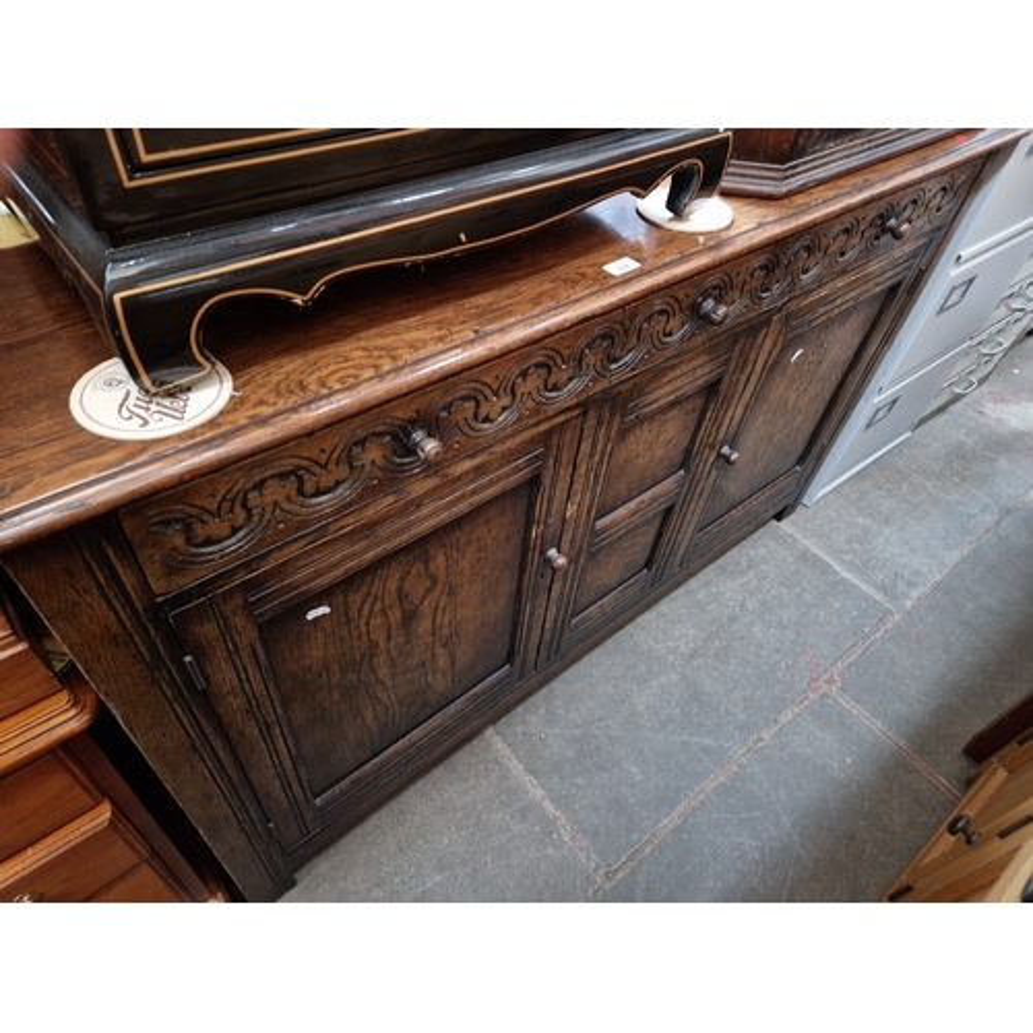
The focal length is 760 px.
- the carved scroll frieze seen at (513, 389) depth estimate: 878 mm
